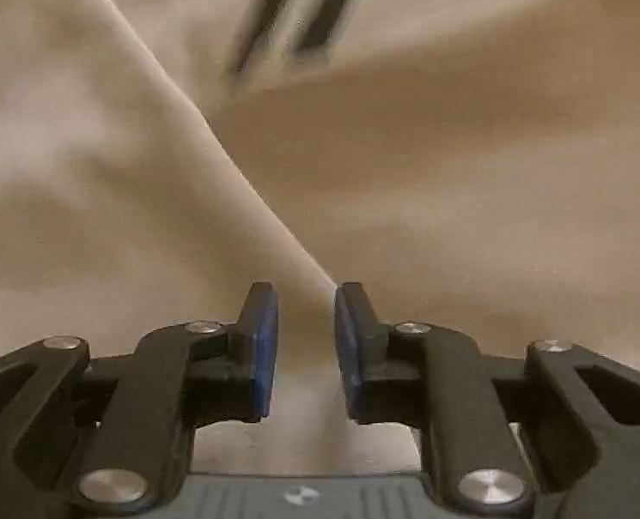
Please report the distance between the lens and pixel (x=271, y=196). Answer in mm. 221 mm or so.
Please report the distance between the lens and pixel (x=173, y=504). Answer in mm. 62 mm or so.
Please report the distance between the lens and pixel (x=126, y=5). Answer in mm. 306 mm or so.
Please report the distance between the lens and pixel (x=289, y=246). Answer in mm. 202 mm or so.
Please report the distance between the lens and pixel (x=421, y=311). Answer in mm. 194 mm or so.
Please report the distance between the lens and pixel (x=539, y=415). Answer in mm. 86 mm or so.
